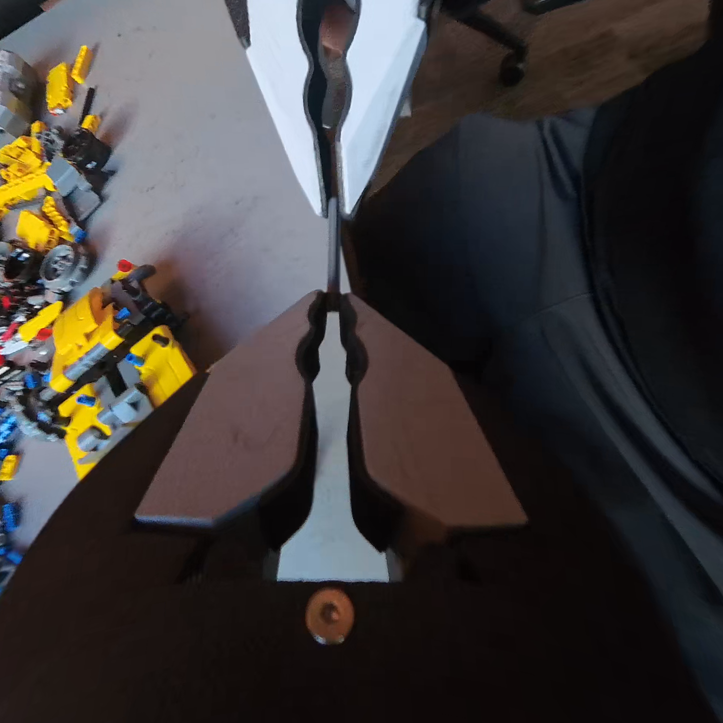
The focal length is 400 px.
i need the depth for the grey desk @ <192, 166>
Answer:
0.281 m
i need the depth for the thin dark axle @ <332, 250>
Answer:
0.146 m
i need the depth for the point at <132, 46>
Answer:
0.346 m
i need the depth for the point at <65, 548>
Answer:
0.060 m
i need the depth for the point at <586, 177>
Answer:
0.279 m
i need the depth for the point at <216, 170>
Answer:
0.272 m
